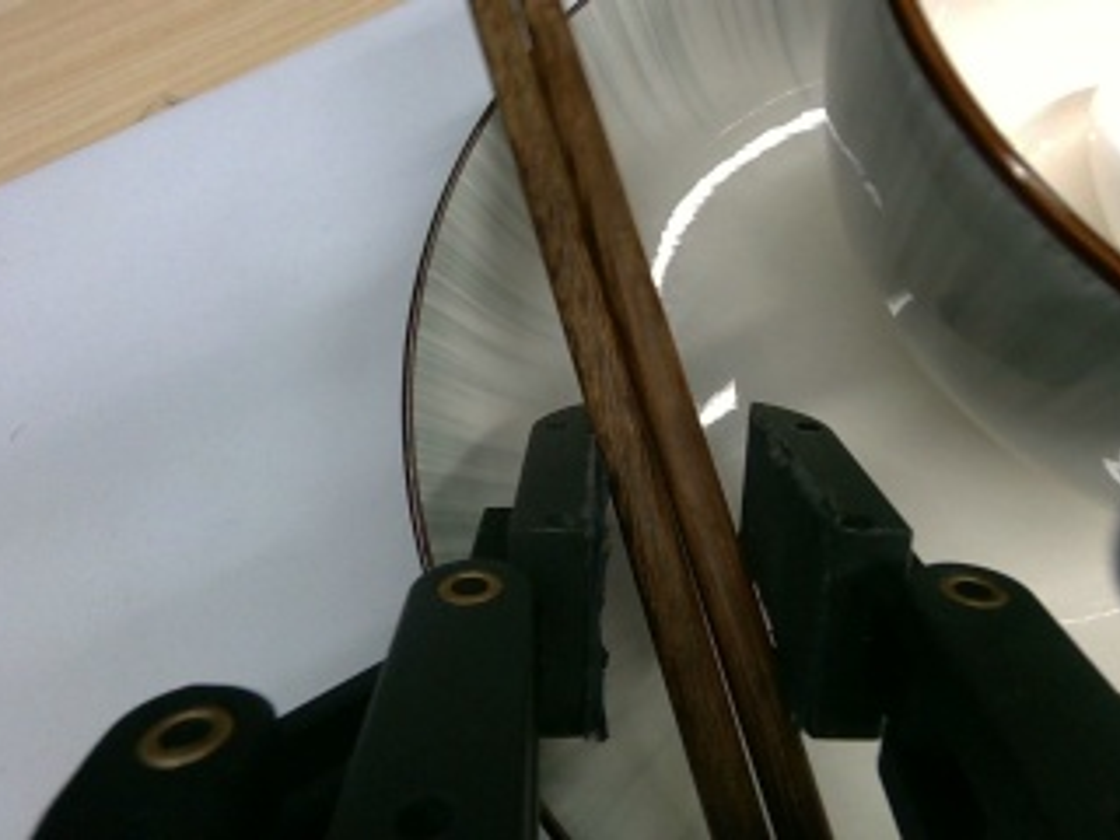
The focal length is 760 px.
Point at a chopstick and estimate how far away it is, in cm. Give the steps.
Location: (631, 379)
Endpoints: (599, 434), (692, 405)
Apparent span = sqrt((692 - 599)^2 + (434 - 405)^2) = 97 px
True span: about 1.1 cm
Distance from the camera = focal length * true span / apparent span = 760 * 1.1 / 97 = 8.6 cm
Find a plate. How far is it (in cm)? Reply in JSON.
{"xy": [705, 64], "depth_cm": 12.9}
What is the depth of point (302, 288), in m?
0.141
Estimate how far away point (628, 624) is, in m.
0.095
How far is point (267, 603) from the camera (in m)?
0.124
